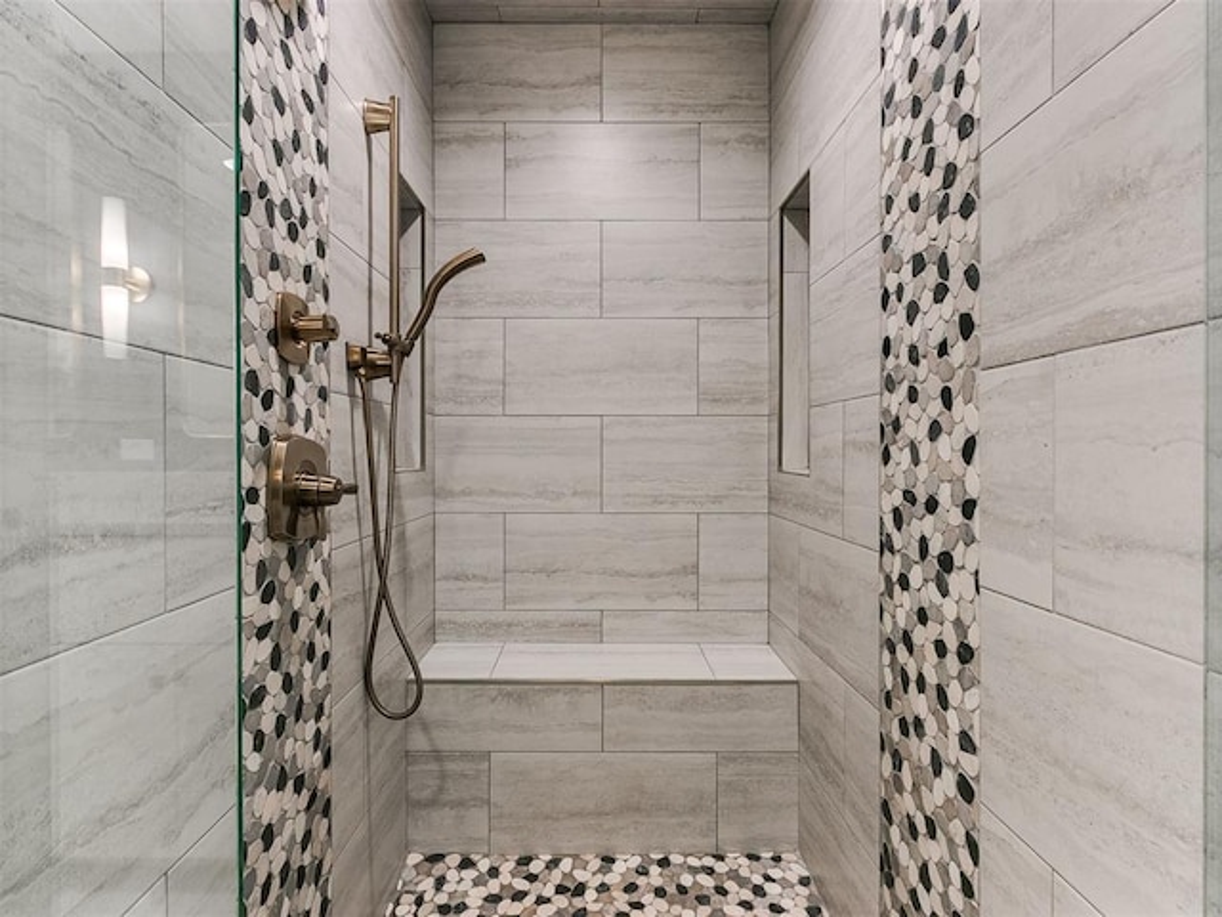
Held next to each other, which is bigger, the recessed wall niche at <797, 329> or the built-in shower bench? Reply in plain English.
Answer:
The built-in shower bench wins.
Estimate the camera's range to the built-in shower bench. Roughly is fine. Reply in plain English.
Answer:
It's roughly 7ft from the lens.
